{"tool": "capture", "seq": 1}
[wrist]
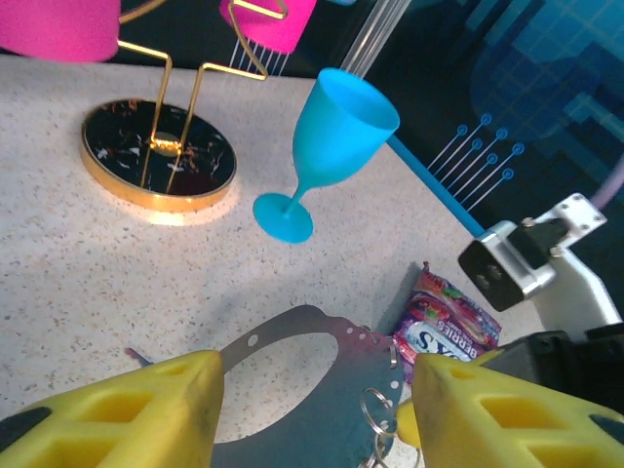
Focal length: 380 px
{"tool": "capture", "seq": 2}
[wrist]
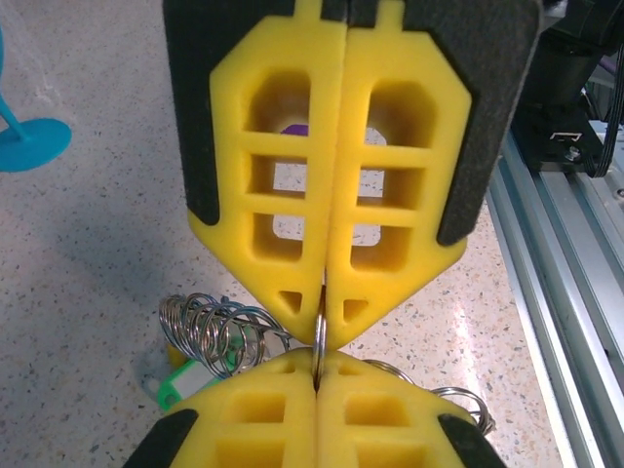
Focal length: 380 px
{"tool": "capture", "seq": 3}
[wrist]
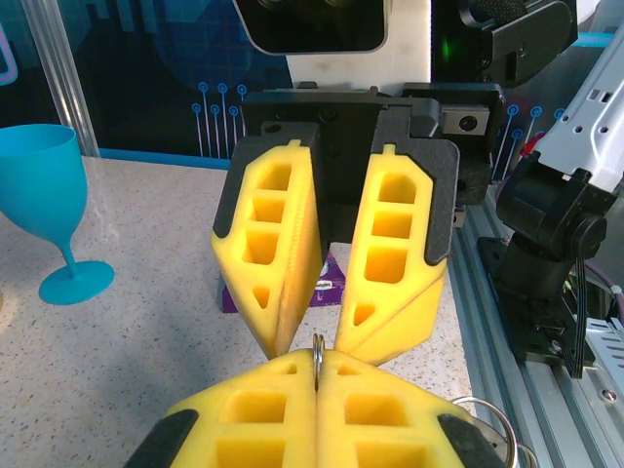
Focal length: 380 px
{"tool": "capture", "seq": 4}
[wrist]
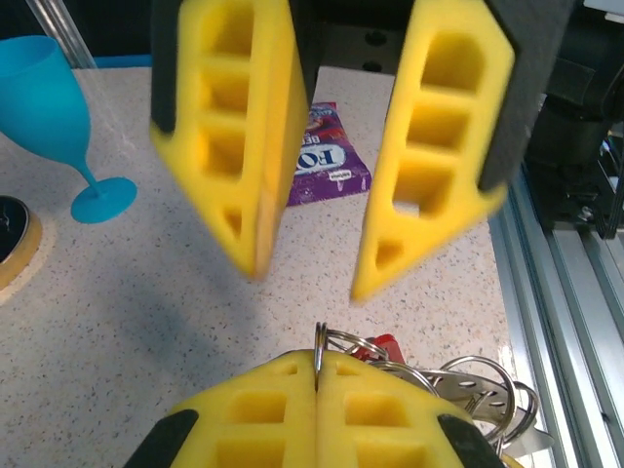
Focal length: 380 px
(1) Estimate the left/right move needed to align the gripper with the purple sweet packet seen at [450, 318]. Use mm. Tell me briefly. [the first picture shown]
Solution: Maybe 146 millimetres right.
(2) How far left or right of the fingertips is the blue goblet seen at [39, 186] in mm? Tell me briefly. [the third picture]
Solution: 238 millimetres left or so.
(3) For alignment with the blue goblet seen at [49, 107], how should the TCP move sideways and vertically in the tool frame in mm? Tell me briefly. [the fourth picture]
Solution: Adjust 227 millimetres left and 23 millimetres up.
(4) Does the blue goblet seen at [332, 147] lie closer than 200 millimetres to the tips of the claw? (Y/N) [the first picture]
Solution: N
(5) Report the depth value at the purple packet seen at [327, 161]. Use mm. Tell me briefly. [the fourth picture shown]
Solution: Estimated at 403 millimetres.
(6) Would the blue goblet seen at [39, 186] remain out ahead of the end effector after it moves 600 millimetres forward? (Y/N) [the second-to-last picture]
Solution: N
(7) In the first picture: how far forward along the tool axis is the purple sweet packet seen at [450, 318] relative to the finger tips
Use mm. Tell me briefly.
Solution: 262 millimetres ahead.
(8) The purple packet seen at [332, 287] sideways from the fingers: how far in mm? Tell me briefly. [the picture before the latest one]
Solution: It comes to 15 millimetres right.
